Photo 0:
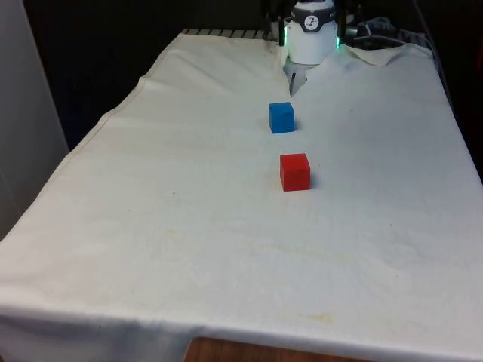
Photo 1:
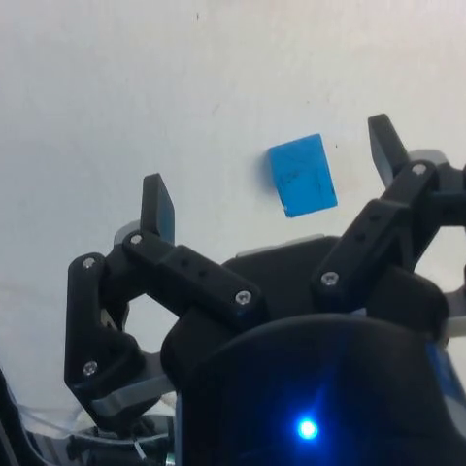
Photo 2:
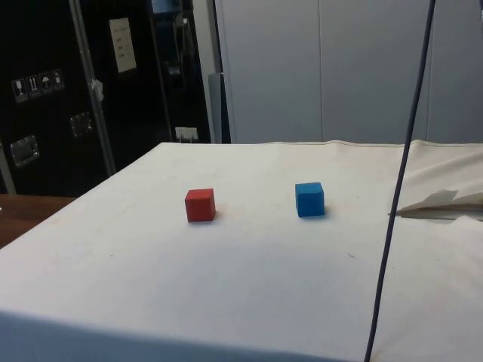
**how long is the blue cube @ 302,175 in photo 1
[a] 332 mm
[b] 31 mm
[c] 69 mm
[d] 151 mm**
[c] 69 mm

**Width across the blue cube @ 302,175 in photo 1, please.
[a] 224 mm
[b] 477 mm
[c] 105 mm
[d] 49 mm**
[d] 49 mm

